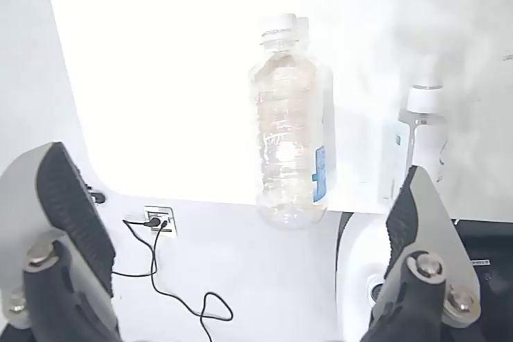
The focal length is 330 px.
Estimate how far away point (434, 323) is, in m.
0.073
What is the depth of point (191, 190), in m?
0.383
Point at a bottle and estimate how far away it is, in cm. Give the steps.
Position in the image: (287, 92)
Edge pixels: (284, 15), (293, 228)
Apparent size = sqrt((293 - 284)**2 + (228 - 15)**2) = 213 px
Physical size ~ 17.6 cm
Depth = focal length * physical size / apparent size = 330 * 17.6 / 213 = 27.3 cm
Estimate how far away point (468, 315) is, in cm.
8.1
